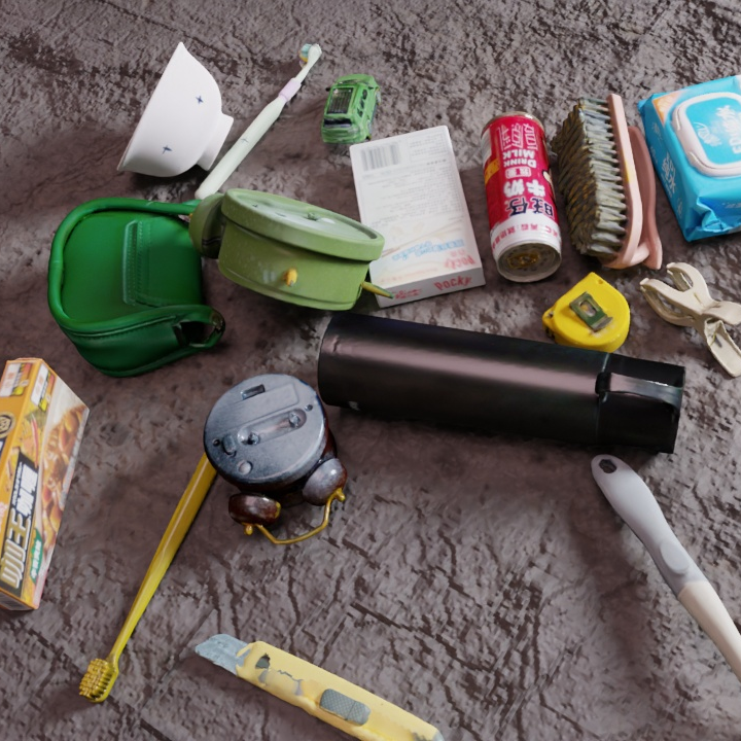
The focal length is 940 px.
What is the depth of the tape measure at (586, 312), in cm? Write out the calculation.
Edge pixels: (558, 343), (615, 288)
Physical size across the view ≈ 5.8 cm
Apparent size = sqrt((615 - 558)^2 + (343 - 288)^2) = 79 px
Depth = focal length * physical size / apparent size = 940 * 5.8 / 79 = 69.0 cm
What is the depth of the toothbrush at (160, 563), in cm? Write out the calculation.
Edge pixels: (209, 460), (89, 700)
Physical size across the view ≈ 17.9 cm
Apparent size = sqrt((209 - 89)^2 + (700 - 460)^2) = 268 px
Depth = focal length * physical size / apparent size = 940 * 17.9 / 268 = 62.8 cm
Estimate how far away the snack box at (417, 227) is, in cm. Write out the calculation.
Edge pixels: (395, 135), (432, 296)
Physical size across the view ≈ 13.2 cm
Apparent size = sqrt((432 - 395)^2 + (296 - 135)^2) = 165 px
Depth = focal length * physical size / apparent size = 940 * 13.2 / 165 = 75.2 cm
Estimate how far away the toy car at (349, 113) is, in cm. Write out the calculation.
Edge pixels: (349, 74), (349, 144)
Physical size across the view ≈ 6.0 cm
Apparent size = 144 - 74 = 70 px
Depth = focal length * physical size / apparent size = 940 * 6.0 / 70 = 80.6 cm
